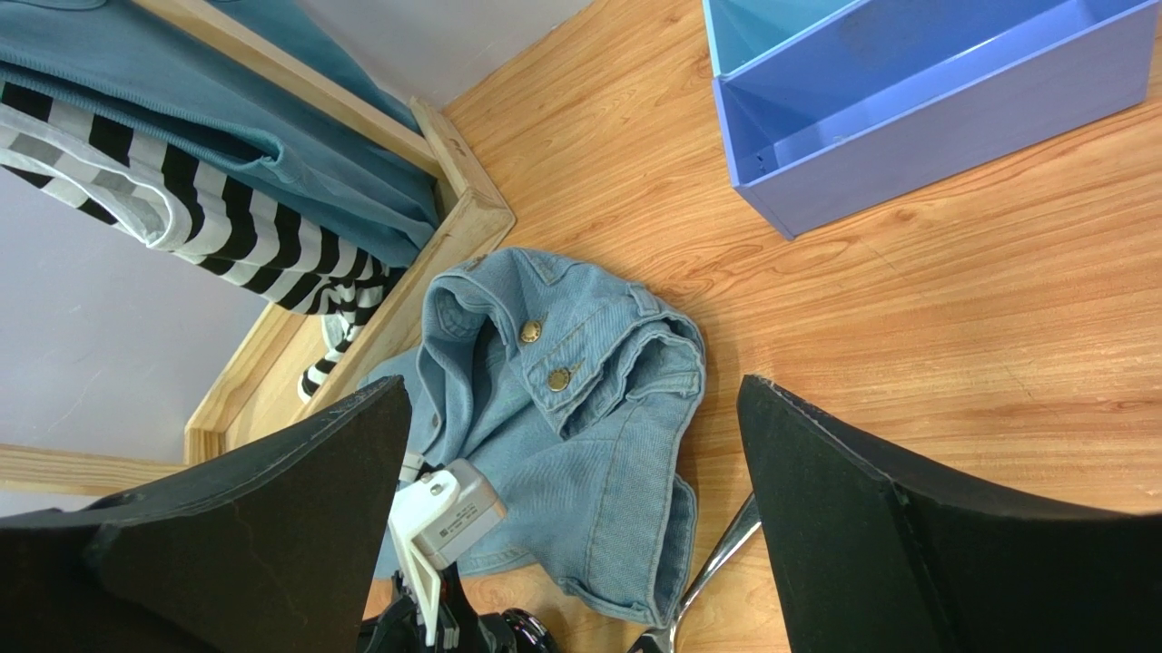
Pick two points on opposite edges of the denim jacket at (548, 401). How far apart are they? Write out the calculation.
Actual span ~ 22.4 cm
Opposite edges: (500, 570), (588, 264)
Apparent span = sqrt((588 - 500)**2 + (570 - 264)**2) = 318 px
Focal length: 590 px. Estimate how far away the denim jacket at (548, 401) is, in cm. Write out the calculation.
Depth = focal length * actual span / apparent span = 590 * 22.4 / 318 = 41.6 cm
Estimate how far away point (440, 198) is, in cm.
58.5
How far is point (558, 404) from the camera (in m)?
0.39
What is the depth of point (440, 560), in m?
0.27
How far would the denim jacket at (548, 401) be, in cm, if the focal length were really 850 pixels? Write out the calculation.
Depth = focal length * actual span / apparent span = 850 * 22.4 / 318 = 59.9 cm
